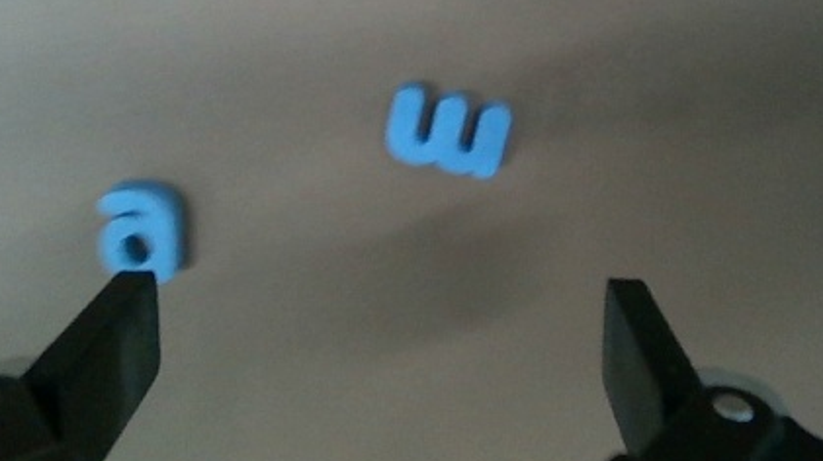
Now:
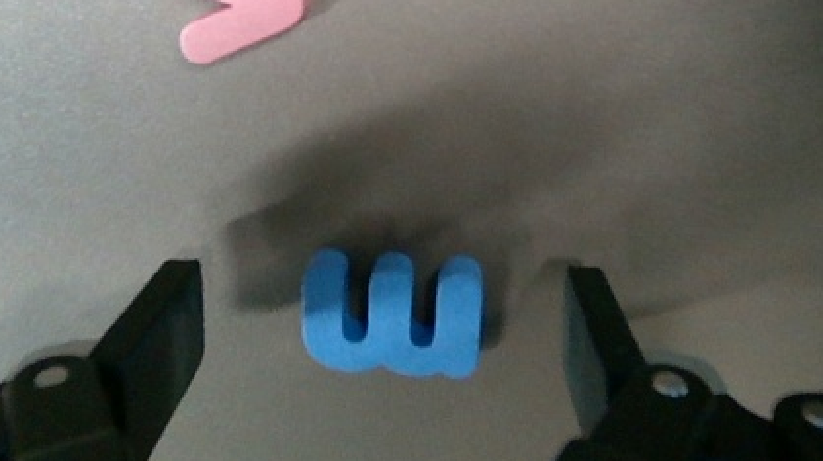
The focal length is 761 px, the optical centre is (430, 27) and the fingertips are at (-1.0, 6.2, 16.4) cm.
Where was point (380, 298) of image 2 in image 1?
[444, 117]
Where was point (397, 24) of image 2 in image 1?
out of view
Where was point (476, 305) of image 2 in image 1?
[505, 130]
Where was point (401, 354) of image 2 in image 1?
[448, 156]
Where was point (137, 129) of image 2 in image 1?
out of view
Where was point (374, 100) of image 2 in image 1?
out of view
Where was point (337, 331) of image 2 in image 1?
[411, 134]
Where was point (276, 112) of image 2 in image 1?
out of view
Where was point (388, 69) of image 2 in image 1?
out of view
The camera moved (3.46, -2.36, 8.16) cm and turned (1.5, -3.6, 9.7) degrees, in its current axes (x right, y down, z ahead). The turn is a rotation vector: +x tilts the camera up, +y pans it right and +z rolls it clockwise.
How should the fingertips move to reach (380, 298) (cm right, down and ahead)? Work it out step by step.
Match in image 1: (444, 117)
Lens distortion: small
Without the rotation = (444, 117) rotated by (-1.5, 3.6, -9.7) degrees = (509, 130)
Parallax in y = 130 - 298 = -168 px
Pixels from centre = 130 - 27 = 103 px
Depth = (focal length × move down - pixels from centre × move ahead) / parallax = (761 × (-2.36) - 103 × 8.16) / (-168) = (-1795.96 - 840.48) / (-168) = -2636.44 / (-168) = 15.7 cm
Right of the camera = (x - centre x) × depth / focal length = (380 - 430) × 15.7 / 761 = -1.0 cm
Down from the camera = (y - centre y) × depth / focal length = (298 - 27) × 15.7 / 761 = 5.6 cm
From the fingertips = (right, down, depth) - fingertips = (-1.0, 5.6, 15.7) - (-1.0, 6.2, 16.4) = (0.0, -0.6, -0.7) cm
Between the fingers? yes
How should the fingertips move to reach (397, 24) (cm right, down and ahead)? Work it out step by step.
Match in image 1: out of view, so can't triangulate
Depth ≈ 14.5 cm
Right of the camera = (x - centre x) × depth / focal length = (397 - 430) × 14.5 / 761 = -0.6 cm
Down from the camera = (y - centre y) × depth / focal length = (24 - 27) × 14.5 / 761 = -0.1 cm
From the fingertips = (right, down, depth) - fingertips = (-0.6, -0.1, 14.5) - (-1.0, 6.2, 16.4) = (0.4, -6.3, -1.9) cm
Between the fingers? no
